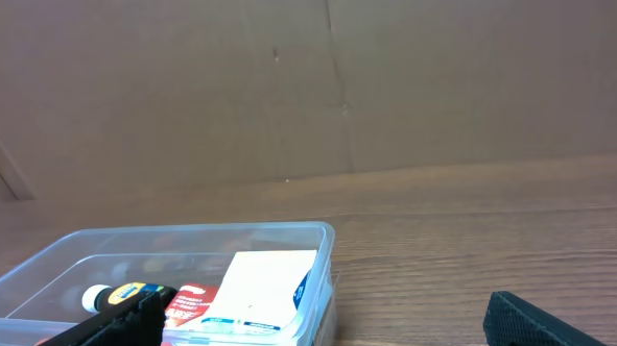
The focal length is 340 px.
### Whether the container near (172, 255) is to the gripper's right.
No.

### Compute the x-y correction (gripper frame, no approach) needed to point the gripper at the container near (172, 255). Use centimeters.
You'd move 16.4 cm left and 15.4 cm down.

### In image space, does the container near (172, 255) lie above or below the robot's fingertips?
In the image, the container near (172, 255) is above the robot's fingertips.

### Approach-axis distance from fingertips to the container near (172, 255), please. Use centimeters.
About 23.5 cm, forward only.

